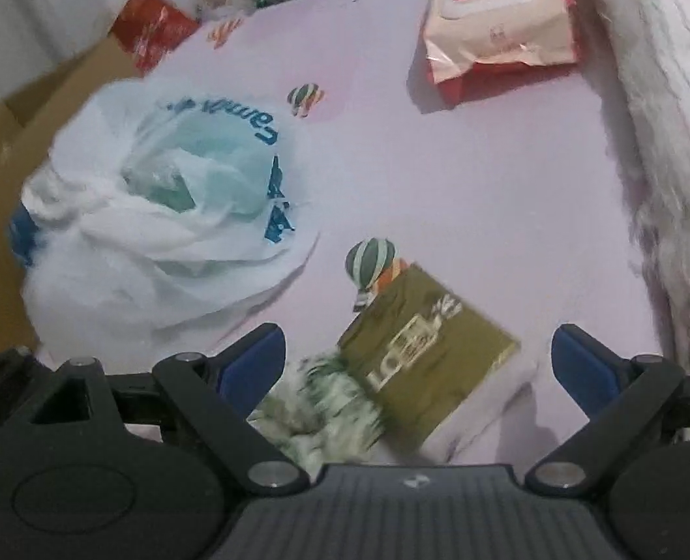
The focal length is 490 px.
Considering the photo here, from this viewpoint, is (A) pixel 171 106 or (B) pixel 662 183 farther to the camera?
(A) pixel 171 106

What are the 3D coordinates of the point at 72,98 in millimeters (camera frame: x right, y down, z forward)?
(-260, -157, 381)

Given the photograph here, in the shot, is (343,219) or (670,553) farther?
(343,219)

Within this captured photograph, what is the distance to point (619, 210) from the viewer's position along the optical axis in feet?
0.706

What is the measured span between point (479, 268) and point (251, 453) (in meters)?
0.185

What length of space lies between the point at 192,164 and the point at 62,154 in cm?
10.6

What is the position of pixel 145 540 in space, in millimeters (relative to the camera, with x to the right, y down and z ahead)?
(-24, 31, 48)

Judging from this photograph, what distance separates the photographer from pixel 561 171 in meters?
0.244

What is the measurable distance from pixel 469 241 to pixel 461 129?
0.093 meters

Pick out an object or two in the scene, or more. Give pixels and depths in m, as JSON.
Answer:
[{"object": "pack", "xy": [426, 348], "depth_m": 0.189}, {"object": "knotted white plastic bag", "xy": [162, 210], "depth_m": 0.264}]

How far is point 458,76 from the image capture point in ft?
1.023

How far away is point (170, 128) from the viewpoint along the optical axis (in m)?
0.291

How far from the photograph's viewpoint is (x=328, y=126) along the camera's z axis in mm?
353

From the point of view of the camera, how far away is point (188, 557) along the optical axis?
47 millimetres

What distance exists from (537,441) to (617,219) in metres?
0.117

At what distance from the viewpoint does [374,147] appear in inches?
12.52

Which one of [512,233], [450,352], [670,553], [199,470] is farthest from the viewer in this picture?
[512,233]

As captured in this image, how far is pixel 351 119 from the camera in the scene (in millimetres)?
348
